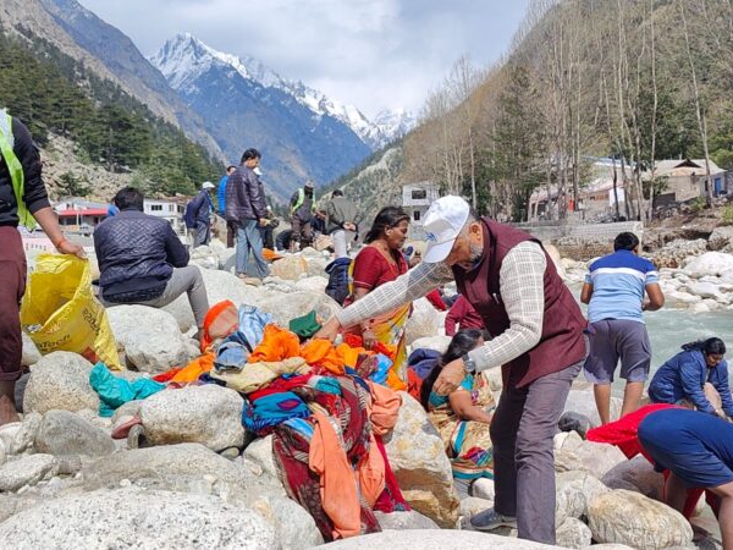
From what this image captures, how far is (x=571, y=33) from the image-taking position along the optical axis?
3683 centimetres

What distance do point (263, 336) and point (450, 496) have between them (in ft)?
4.84

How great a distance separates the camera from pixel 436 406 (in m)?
4.94

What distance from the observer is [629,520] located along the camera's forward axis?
3880 mm

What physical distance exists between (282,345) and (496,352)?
1.62 meters

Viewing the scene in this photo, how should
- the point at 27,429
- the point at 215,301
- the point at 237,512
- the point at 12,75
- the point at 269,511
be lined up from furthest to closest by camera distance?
the point at 12,75
the point at 215,301
the point at 27,429
the point at 269,511
the point at 237,512

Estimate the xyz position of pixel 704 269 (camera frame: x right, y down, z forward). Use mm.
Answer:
(9157, -149, 20765)

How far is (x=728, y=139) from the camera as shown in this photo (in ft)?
171

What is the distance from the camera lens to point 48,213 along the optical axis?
3908mm

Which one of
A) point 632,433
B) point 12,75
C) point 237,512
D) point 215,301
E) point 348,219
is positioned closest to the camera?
point 237,512

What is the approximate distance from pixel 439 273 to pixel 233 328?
7.86 ft

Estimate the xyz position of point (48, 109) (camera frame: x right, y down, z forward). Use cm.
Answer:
(-3209, -1670, 7338)

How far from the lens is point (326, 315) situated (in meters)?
6.66

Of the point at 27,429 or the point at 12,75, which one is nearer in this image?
the point at 27,429

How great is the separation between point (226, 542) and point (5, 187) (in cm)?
251

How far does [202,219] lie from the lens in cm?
1539

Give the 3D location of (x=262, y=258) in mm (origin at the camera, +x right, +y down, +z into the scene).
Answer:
(-1424, -225, 10069)

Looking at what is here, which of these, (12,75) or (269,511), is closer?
(269,511)

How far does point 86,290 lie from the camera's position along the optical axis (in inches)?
184

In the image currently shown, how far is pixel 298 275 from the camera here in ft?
37.6

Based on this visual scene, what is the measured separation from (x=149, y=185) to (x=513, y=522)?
74.0m

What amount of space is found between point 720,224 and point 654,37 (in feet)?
49.5

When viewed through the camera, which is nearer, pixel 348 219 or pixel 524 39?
pixel 348 219
